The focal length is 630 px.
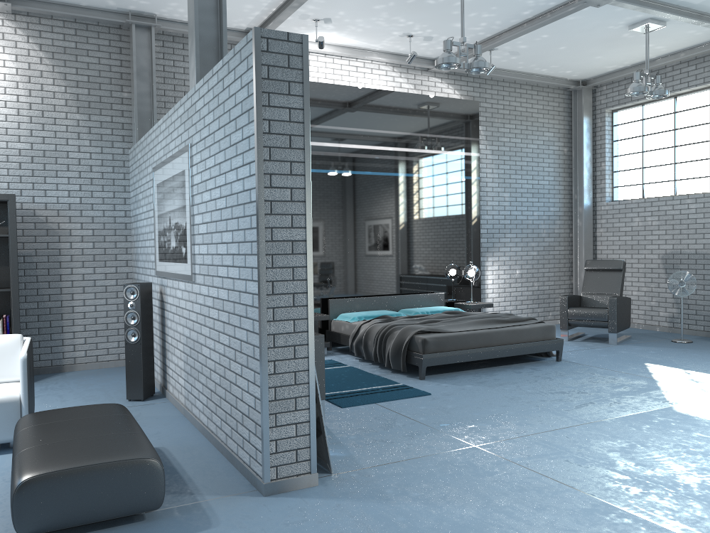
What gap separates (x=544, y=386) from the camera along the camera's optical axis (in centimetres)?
591

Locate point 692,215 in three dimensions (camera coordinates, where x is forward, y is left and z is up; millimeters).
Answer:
(8944, -4791, 721)

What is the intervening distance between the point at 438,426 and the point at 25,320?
4.76m

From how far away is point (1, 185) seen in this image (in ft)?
22.0

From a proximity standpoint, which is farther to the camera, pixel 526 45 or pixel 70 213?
pixel 526 45

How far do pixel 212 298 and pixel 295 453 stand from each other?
50.6 inches

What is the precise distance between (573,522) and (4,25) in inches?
280

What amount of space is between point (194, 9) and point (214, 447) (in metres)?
3.10

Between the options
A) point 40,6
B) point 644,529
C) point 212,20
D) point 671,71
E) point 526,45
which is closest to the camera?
point 644,529

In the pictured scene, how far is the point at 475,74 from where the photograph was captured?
9.61m

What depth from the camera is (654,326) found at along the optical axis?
31.3 ft

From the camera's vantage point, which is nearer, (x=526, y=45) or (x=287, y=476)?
(x=287, y=476)

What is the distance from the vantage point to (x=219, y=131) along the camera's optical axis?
3.96 meters

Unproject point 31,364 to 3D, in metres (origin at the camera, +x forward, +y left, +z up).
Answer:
(4.71, 2.42, -0.74)

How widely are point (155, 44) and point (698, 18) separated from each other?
6363 mm

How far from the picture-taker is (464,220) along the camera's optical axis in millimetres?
9374

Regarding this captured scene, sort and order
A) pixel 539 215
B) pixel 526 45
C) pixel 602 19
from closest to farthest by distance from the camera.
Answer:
pixel 602 19
pixel 526 45
pixel 539 215

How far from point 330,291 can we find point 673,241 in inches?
201

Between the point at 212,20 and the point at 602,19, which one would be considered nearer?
the point at 212,20

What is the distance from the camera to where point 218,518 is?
10.2 feet

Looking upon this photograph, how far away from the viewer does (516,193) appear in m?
10.0

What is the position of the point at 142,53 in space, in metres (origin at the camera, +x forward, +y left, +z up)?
(7.15, 2.41, 2.41)

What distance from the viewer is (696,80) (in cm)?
884
